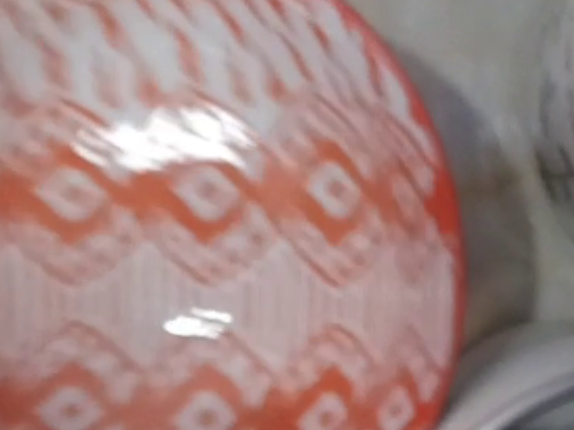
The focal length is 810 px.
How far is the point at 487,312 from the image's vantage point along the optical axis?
17.8 centimetres

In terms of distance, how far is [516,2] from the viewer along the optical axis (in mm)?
175

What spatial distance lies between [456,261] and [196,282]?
0.073 m

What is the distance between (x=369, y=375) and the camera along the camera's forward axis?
0.495 ft

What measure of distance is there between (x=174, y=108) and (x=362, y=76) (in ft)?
0.180

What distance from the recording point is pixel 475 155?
17.8cm

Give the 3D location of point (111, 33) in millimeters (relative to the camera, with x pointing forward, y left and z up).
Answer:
(158, 35, 36)

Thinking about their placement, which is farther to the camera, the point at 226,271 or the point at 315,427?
the point at 226,271

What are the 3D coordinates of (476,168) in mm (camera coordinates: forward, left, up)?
(178, -43, 10)

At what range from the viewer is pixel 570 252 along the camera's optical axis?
0.575ft

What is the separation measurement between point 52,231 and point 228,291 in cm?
4.1

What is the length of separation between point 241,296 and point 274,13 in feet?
0.216

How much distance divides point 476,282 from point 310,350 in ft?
0.136

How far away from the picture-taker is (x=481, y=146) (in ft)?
0.582

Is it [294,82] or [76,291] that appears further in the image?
[76,291]

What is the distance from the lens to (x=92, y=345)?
0.584 feet

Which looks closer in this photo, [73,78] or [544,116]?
[544,116]

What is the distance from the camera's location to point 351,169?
0.523ft

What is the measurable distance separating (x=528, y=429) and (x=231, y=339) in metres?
0.070

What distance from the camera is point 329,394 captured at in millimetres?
160

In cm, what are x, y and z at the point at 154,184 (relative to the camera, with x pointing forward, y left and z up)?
(17.8, 2.9, 0.7)
